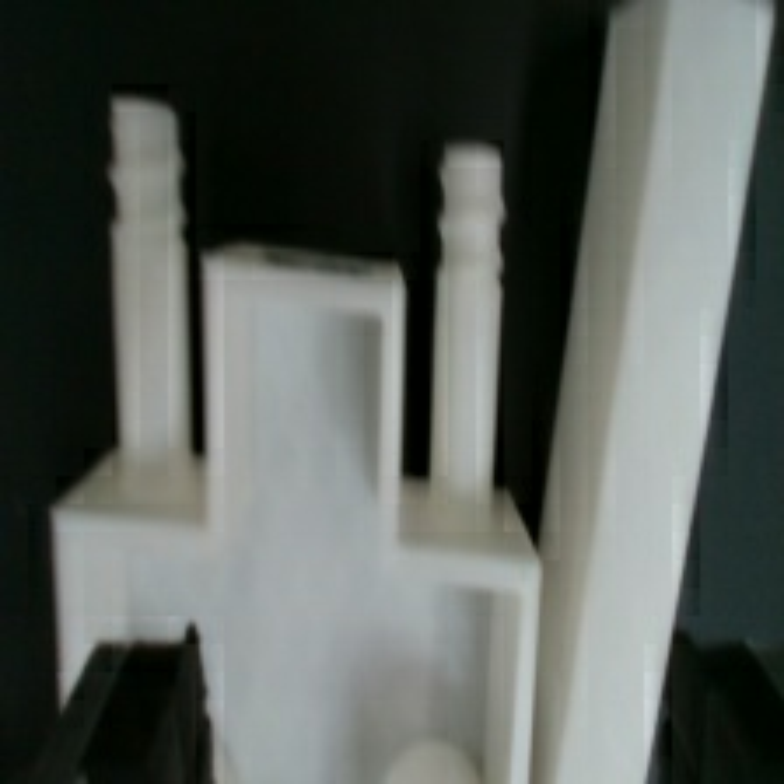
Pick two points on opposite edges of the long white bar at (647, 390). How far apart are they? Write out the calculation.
Real size: about 3.4 cm
Opposite edges: (562, 378), (711, 400)
Apparent size = sqrt((711 - 562)^2 + (400 - 378)^2) = 151 px
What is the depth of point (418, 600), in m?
0.143
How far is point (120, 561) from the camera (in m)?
0.135
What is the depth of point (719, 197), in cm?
10.8
